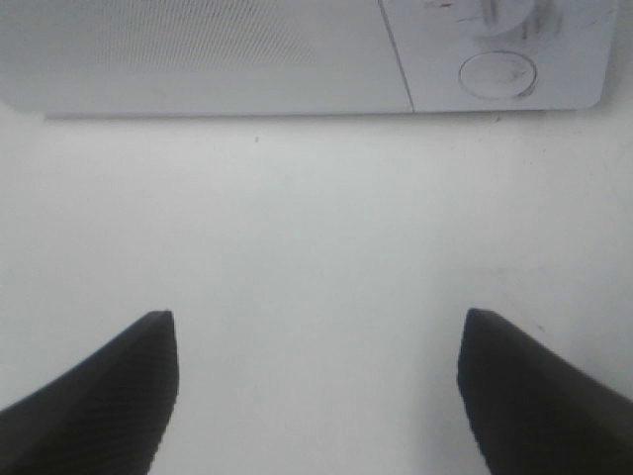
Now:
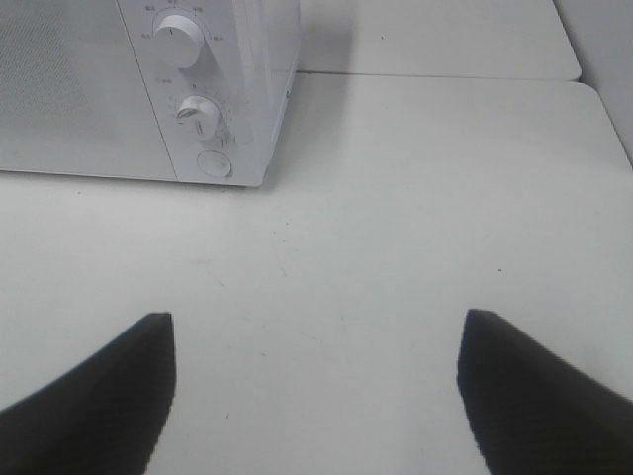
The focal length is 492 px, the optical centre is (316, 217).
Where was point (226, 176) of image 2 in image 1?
[517, 96]
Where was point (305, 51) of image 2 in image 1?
out of view
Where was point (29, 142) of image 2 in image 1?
[170, 75]
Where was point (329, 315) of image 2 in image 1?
out of view
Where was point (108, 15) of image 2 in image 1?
out of view
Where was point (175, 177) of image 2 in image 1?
[410, 106]
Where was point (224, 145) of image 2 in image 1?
[529, 37]
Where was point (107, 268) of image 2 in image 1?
[318, 285]
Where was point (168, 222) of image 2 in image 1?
[405, 191]
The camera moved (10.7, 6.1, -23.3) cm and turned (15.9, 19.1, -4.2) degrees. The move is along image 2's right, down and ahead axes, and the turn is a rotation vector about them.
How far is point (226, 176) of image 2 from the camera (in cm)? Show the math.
Match in image 1: (517, 96)
Lens distortion: small
With the camera's turn undone = (517, 96) rotated by (-15.9, -19.1, 4.2) degrees = (342, 247)
Shift in x = 342 - 226 = 116 px
Pixels from centre = 342 - 316 = 26 px
Depth = (focal length * move right - pixels from centre * move ahead) / shift = (492 * 10.7 - 26 * (-23.3)) / 116 = (5264.4 - (-605.8)) / 116 = 5870.2 / 116 = 50.6 cm
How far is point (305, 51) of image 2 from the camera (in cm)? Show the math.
Match in image 1: out of view, so can't triangulate
Estimated depth ≈ 72.3 cm
